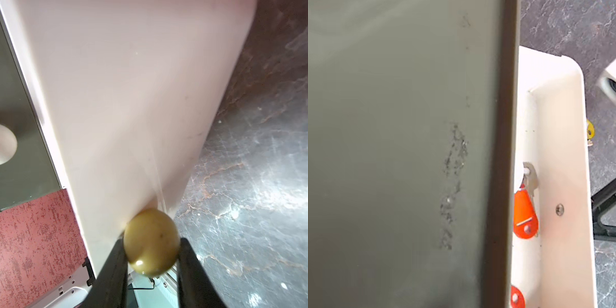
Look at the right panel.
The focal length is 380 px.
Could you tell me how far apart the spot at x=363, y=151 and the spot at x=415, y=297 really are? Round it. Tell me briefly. approx 5 cm
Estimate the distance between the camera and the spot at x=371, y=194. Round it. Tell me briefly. It's roughly 12 cm from the lens.
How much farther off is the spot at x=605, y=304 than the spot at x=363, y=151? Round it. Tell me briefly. My estimate is 29 cm.
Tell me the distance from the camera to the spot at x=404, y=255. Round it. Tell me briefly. Maybe 12 cm.
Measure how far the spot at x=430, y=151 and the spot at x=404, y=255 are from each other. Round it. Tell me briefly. ~3 cm
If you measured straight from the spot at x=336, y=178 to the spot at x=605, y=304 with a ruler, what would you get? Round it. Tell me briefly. They're about 38 cm apart.
